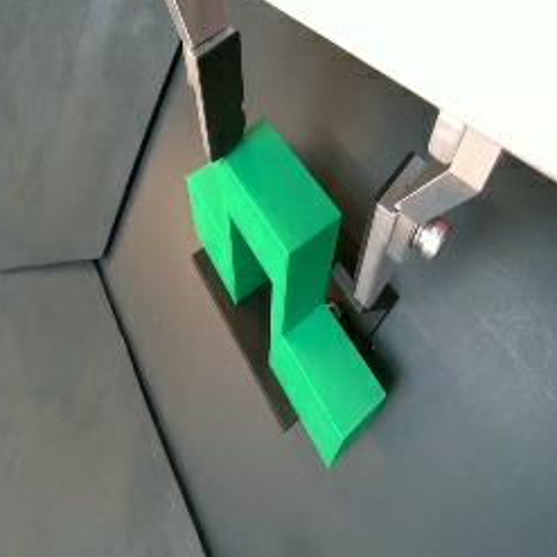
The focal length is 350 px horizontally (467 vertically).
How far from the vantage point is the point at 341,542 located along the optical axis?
9.17 inches

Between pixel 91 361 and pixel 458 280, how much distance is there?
35.3 cm

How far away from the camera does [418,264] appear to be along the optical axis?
0.673 ft

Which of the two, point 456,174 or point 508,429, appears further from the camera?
point 508,429

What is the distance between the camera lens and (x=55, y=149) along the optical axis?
0.36 metres

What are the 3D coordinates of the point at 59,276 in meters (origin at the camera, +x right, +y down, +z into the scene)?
(-0.262, -0.002, 0.413)

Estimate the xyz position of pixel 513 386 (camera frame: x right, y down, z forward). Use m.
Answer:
(0.118, 0.041, 0.178)

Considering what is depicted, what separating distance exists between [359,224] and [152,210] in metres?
0.23

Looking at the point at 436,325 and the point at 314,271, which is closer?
the point at 314,271

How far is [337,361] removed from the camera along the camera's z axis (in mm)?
185

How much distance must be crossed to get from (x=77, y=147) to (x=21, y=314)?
0.16 metres

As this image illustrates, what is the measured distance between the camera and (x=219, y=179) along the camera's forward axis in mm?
181

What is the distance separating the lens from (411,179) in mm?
106

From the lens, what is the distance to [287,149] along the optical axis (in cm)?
17.2

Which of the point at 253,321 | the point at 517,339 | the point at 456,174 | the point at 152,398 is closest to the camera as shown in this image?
the point at 456,174

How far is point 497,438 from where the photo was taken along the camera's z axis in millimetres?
182

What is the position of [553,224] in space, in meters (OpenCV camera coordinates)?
(0.131, -0.019, 0.169)

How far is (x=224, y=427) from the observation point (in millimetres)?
298

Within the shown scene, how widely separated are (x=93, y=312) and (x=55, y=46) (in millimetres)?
206

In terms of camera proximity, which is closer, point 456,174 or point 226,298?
point 456,174

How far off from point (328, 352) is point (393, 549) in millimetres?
106

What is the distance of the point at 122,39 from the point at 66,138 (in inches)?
3.98

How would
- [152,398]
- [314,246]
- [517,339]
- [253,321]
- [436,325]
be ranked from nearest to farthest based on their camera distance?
1. [314,246]
2. [517,339]
3. [436,325]
4. [253,321]
5. [152,398]
